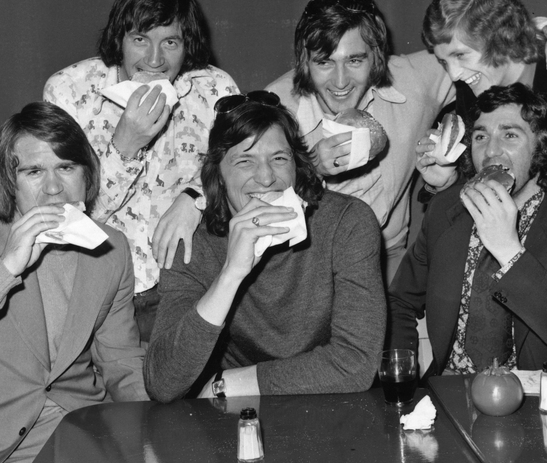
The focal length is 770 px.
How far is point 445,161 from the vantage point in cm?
294

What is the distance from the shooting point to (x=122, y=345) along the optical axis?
262 centimetres

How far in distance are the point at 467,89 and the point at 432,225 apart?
673 mm

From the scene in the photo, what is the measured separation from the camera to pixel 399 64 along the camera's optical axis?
3.27m

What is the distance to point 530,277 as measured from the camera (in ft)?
8.02

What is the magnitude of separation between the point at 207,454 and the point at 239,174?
1.04 metres

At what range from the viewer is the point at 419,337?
11.3 ft

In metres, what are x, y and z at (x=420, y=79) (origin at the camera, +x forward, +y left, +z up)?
(3.27, -0.62, 0.64)

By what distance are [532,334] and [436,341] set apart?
0.34 m

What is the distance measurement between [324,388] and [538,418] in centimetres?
62

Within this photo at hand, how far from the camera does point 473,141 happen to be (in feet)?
9.33

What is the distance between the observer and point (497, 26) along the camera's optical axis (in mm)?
2948

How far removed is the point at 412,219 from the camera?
3.84 m

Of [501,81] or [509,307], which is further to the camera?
[501,81]

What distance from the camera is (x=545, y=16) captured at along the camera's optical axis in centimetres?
378

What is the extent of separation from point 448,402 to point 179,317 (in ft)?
2.85

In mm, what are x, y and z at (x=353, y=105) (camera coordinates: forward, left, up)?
(3068, -320, 501)

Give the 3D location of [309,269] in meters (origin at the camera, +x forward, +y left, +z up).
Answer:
(2.54, -0.12, -0.13)

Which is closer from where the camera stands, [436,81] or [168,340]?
[168,340]

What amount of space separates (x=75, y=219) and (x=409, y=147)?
152cm
